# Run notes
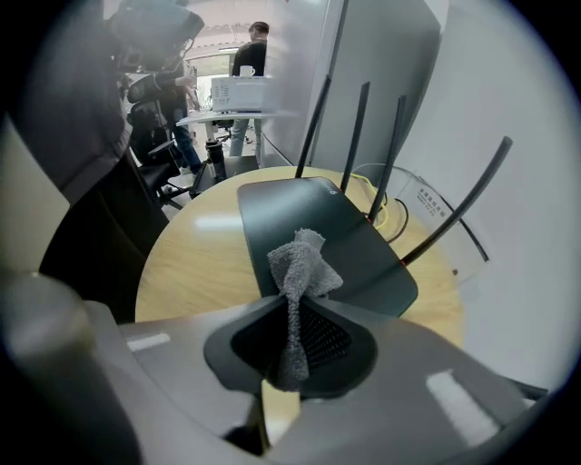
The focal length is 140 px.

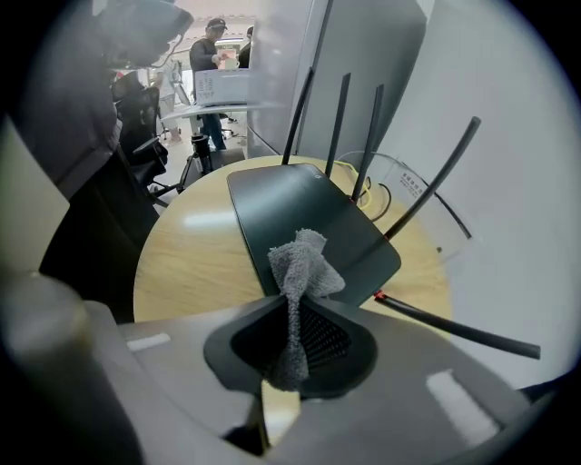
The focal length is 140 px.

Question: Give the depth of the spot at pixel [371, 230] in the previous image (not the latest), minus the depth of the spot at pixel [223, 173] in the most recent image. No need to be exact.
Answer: -10 centimetres

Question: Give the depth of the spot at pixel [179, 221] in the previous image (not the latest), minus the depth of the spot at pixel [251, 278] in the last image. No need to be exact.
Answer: 4 centimetres

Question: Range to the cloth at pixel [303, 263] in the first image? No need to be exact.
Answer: 11 centimetres

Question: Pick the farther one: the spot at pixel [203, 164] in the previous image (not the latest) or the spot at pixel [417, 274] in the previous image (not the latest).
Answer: The spot at pixel [203, 164] in the previous image (not the latest)

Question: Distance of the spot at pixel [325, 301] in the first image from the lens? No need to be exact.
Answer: 9 centimetres

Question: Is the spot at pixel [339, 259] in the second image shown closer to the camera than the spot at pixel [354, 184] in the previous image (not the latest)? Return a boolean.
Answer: True

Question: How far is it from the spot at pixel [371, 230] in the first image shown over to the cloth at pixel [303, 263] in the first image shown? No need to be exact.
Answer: 12 centimetres

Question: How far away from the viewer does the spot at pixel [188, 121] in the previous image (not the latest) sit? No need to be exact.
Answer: 63 centimetres

